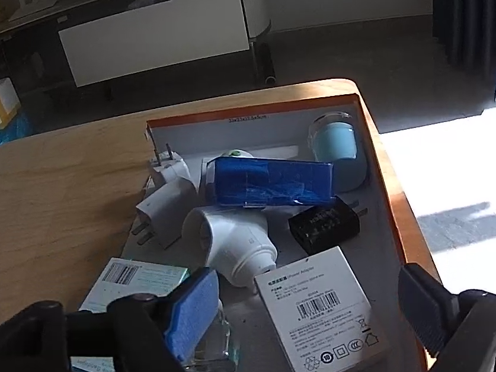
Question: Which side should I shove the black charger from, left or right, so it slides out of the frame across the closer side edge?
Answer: Left.

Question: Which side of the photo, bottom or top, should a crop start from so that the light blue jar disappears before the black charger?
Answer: Top.

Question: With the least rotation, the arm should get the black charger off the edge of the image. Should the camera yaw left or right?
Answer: Left.

